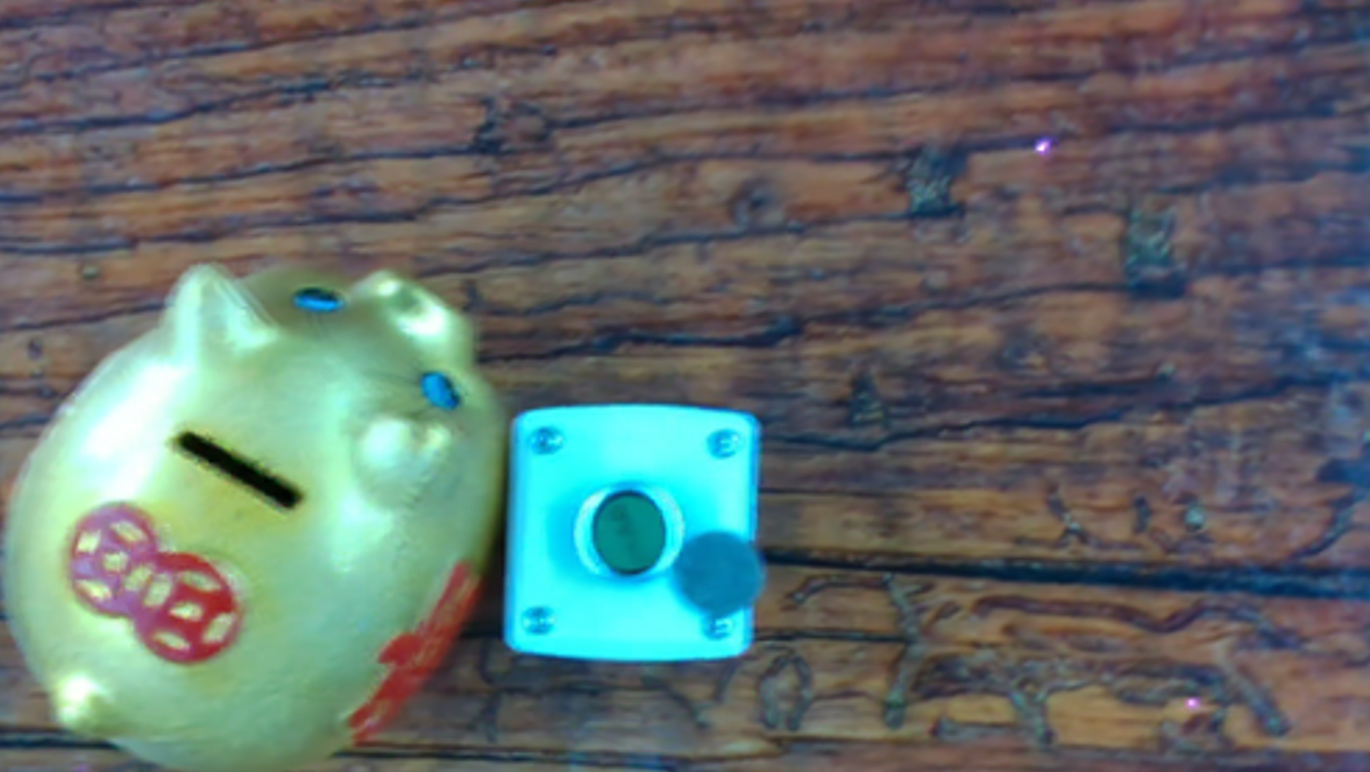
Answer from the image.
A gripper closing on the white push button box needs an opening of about 0.071 m.
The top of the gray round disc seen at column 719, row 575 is 0.077 m above the tabletop.
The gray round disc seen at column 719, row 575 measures 0.025 m across.
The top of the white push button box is 0.087 m above the tabletop.
